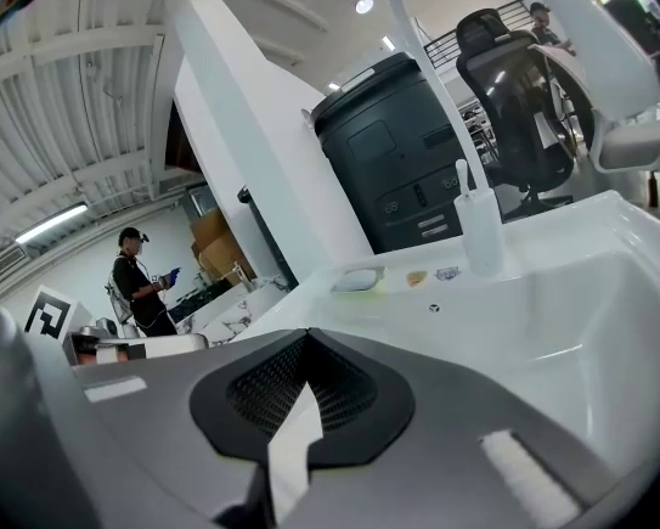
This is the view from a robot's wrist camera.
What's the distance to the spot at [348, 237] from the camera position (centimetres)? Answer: Roughly 62.3 cm
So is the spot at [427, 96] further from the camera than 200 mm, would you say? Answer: Yes
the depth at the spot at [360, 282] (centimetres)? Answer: Roughly 37.2 cm
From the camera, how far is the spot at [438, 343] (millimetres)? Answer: Roughly 284 mm
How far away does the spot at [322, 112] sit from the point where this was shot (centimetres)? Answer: Roughly 53.6 cm
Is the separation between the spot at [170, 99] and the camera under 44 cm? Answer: No
